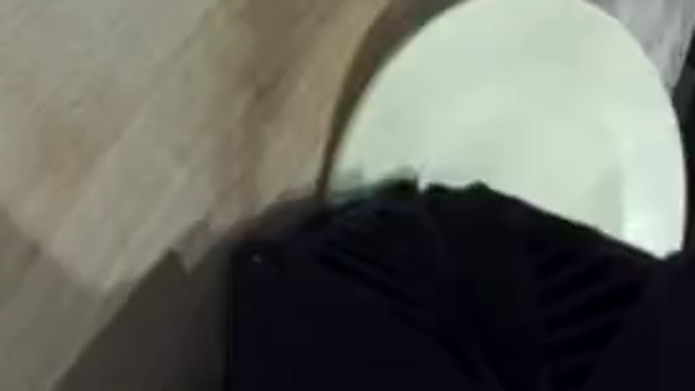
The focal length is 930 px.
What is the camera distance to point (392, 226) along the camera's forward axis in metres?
0.177

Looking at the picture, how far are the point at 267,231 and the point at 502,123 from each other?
0.061m

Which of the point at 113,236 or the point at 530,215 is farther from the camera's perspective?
the point at 530,215

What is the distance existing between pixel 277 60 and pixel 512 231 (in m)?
0.054

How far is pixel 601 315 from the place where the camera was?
16.2 cm

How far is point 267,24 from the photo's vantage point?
0.173 meters

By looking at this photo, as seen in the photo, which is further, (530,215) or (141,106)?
(530,215)

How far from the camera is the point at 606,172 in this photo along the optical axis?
229 mm

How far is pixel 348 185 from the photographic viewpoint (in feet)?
0.651

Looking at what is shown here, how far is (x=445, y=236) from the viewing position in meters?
0.177

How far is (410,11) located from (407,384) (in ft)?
0.307

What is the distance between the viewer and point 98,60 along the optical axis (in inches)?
5.28

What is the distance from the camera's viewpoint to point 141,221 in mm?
148

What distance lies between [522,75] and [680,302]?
0.066 m

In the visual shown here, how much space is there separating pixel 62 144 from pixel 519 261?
86 millimetres

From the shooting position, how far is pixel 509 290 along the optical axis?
16.9 centimetres

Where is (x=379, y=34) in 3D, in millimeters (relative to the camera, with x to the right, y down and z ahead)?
(6, -32, 189)

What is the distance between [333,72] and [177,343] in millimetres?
63

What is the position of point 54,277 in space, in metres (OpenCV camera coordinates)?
(-0.043, 0.012, 0.133)

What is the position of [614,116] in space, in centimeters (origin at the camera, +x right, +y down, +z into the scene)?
(6.0, -1.9, 22.5)
